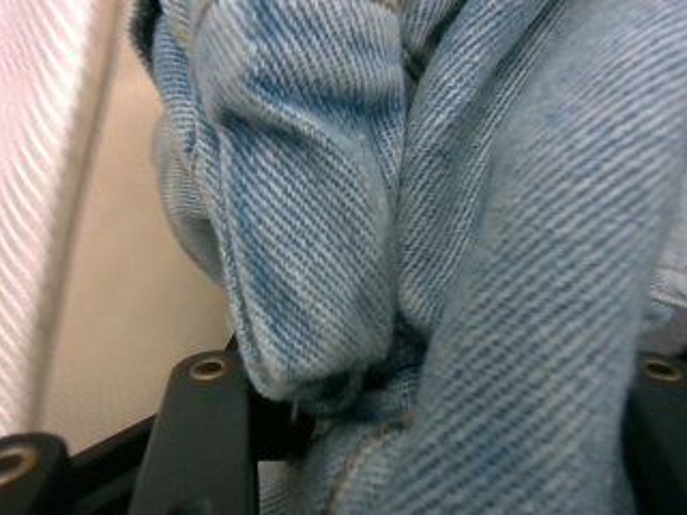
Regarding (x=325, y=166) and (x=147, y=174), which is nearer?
(x=325, y=166)

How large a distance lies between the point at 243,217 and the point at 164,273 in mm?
167

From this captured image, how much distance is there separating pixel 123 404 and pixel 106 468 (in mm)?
137

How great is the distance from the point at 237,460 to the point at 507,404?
0.117 feet

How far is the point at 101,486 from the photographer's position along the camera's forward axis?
73 mm

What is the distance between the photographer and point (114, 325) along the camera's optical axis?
0.686 feet

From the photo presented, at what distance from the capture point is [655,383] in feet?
0.23

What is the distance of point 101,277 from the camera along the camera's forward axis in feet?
0.71

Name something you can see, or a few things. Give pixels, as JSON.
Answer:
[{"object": "denim", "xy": [512, 215]}]

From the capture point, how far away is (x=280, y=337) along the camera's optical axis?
0.233 ft

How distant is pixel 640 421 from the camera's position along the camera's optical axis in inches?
2.50

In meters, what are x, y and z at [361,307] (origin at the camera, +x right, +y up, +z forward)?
(0.003, -0.008, 0.074)

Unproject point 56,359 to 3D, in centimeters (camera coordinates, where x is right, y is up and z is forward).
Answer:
(-12.0, -4.3, 20.1)

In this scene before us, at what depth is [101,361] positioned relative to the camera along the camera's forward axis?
202mm

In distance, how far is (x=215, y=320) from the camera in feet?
0.71

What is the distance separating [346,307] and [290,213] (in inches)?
0.66

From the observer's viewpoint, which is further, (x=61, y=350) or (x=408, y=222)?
(x=61, y=350)
